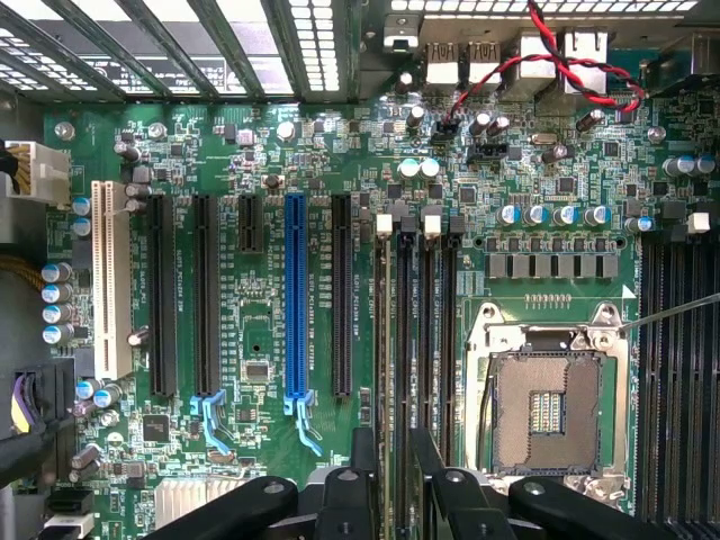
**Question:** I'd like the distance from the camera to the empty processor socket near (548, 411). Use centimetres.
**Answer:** It's about 20.7 centimetres away.

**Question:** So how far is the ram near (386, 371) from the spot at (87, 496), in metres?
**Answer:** About 0.150 metres apart.

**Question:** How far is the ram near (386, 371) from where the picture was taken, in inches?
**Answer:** 8.1 inches from the camera.

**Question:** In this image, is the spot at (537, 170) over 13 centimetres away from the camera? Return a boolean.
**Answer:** True

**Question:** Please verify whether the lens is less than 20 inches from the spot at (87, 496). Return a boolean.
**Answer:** True

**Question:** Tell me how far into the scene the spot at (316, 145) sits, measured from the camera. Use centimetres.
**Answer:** Somewhere near 20.4 centimetres.

